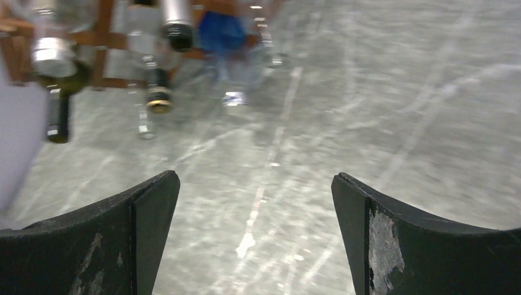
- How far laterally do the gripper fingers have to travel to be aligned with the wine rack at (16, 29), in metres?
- 0.326 m left
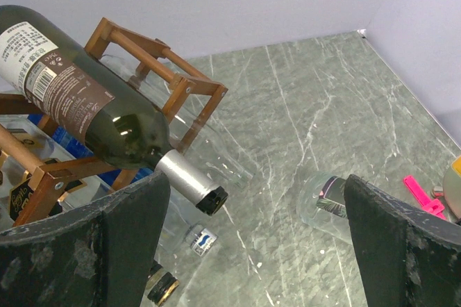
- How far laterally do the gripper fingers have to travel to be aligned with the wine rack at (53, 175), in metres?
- 0.167 m left
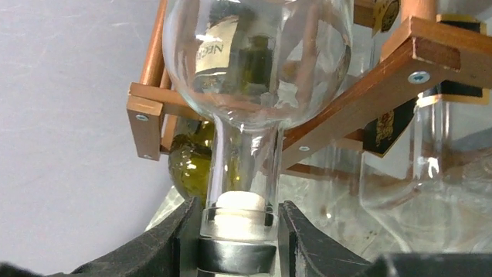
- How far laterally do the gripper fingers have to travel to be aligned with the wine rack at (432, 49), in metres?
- 0.069 m right
